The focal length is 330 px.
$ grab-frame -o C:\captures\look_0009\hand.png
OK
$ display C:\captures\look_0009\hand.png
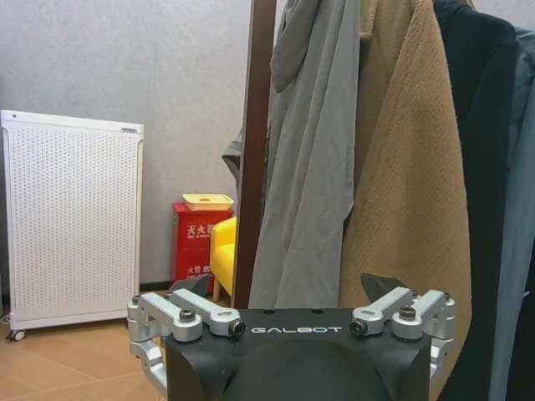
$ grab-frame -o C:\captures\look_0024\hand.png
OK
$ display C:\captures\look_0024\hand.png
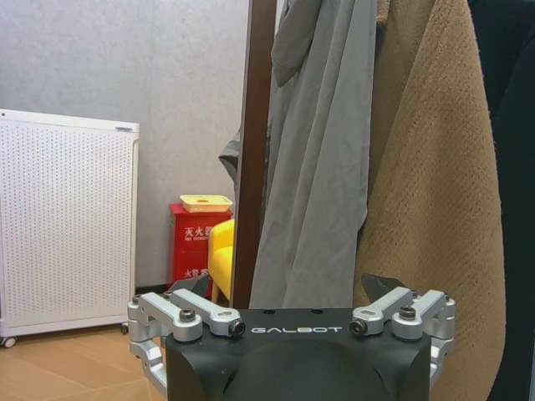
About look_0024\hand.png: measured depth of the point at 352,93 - 304 mm
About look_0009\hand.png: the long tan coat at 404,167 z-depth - 365 mm
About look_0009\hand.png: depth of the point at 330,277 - 359 mm
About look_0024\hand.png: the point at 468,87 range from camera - 294 mm
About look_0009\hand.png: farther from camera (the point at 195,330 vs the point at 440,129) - the point at 440,129
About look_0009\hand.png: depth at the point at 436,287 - 346 mm
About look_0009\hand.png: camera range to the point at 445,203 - 350 mm
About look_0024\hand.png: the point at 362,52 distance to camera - 301 mm
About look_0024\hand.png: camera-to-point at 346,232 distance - 304 mm
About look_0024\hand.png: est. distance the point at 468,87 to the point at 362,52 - 100 mm
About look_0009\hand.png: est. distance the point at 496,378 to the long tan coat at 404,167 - 316 mm
